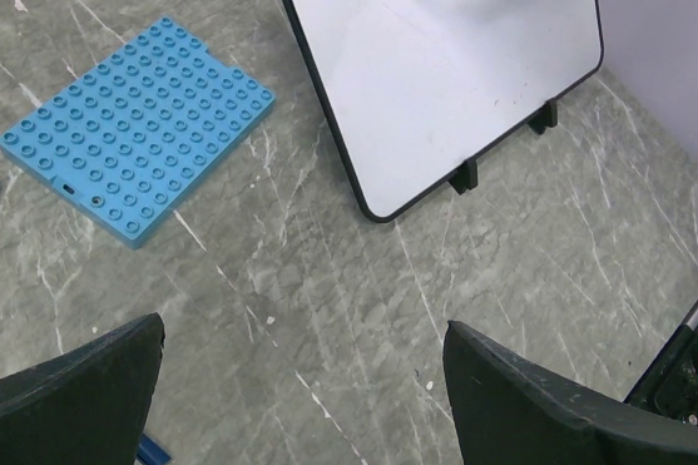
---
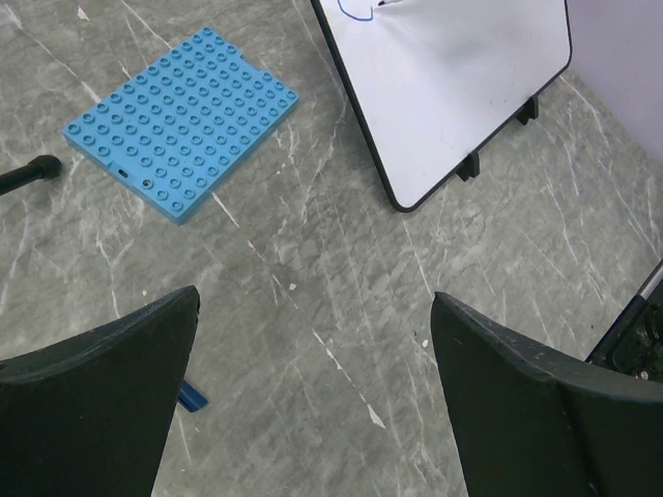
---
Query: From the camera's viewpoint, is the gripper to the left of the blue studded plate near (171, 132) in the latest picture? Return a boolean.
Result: false
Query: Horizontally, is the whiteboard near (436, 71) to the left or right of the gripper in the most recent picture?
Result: right
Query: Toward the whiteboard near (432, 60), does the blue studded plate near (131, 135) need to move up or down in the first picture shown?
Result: up
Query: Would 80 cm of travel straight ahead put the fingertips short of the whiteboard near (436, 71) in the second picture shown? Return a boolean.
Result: false
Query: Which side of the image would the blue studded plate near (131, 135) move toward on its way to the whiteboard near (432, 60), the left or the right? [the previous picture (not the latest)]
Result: right
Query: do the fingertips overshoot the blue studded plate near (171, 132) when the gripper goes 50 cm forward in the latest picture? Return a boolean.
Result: true
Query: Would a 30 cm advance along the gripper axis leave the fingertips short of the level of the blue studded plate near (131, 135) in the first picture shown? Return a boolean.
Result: false
